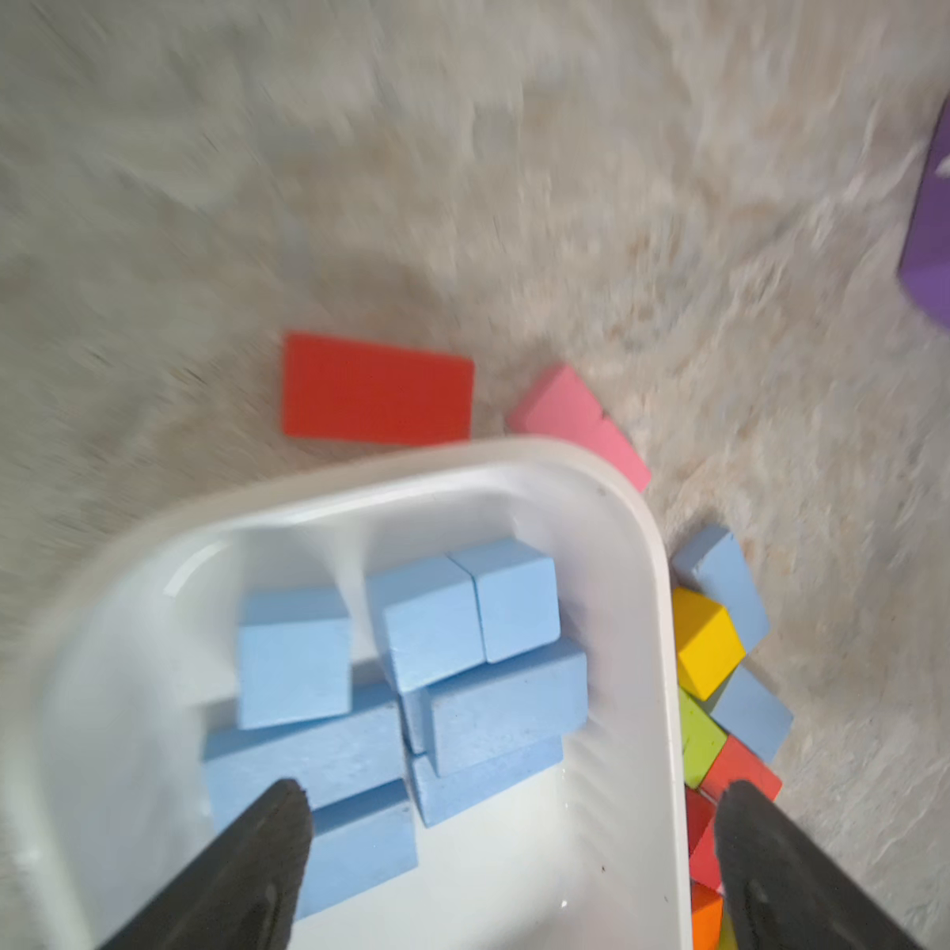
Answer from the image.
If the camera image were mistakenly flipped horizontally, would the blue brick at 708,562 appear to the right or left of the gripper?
left
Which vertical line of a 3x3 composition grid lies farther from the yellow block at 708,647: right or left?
left
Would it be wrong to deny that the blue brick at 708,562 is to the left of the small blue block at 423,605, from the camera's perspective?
no
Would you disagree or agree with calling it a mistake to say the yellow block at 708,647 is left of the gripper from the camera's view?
agree
